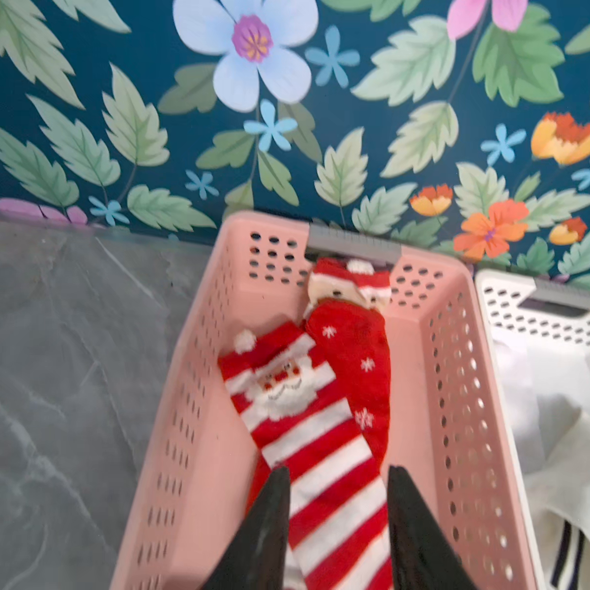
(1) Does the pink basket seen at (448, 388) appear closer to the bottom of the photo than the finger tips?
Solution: No.
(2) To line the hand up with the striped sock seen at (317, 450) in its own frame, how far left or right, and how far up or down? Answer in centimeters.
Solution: Left: 1.9 cm; down: 10.7 cm.
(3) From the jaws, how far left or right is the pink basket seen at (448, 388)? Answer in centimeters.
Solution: Right: 8.9 cm.
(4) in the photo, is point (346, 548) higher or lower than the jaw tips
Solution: Lower.
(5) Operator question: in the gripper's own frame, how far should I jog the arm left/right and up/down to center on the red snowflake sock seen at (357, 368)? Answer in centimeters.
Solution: Right: 1.1 cm; down: 9.2 cm.
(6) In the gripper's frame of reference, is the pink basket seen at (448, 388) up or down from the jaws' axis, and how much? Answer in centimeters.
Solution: Down: 10.6 cm.
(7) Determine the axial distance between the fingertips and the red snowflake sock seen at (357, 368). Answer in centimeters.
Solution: ~16.6 cm.
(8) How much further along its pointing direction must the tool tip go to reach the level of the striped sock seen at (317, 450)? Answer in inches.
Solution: ~3.9 in.
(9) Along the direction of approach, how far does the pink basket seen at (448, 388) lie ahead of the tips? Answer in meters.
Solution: ~0.157 m.
